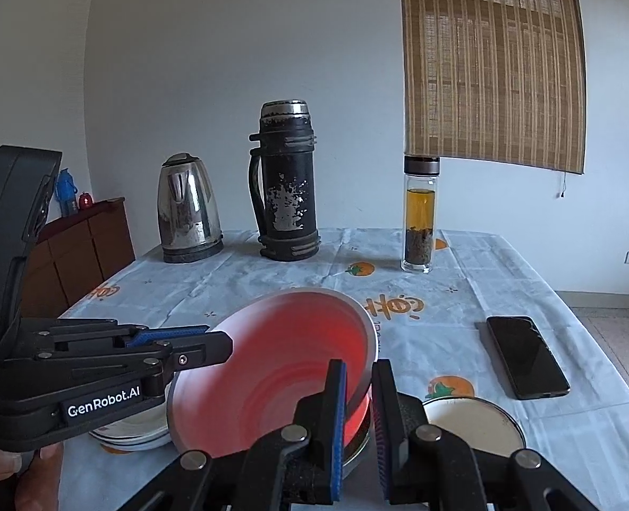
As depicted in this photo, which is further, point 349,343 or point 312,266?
point 312,266

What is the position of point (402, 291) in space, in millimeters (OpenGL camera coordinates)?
(146, -60, -526)

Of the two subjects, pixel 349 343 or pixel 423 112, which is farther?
pixel 423 112

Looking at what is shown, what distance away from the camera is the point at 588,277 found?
5.488 feet

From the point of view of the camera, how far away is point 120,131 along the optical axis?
2121 millimetres

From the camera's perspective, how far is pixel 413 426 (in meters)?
0.076

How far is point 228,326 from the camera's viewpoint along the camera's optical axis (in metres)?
0.187

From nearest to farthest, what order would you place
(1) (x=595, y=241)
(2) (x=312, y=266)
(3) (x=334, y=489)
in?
(3) (x=334, y=489)
(2) (x=312, y=266)
(1) (x=595, y=241)

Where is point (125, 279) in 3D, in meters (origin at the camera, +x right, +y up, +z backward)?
(-0.442, -0.046, -0.667)

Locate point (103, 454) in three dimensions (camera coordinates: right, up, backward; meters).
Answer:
(-0.229, -0.196, -0.239)

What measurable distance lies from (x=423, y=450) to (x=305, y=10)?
214.2cm

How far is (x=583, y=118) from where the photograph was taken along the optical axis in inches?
53.91

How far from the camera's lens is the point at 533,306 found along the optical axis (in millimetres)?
442

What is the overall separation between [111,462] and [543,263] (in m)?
2.287

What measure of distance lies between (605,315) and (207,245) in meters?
2.488

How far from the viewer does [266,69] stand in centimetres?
174.9

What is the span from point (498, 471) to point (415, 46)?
2.041 m

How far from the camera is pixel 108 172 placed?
227.7cm

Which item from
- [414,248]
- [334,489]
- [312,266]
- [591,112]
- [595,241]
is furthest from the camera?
[595,241]

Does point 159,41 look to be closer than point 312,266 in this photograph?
No

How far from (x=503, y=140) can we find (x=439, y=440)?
6.589ft

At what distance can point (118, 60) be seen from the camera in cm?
190.7

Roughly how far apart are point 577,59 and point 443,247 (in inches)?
73.39
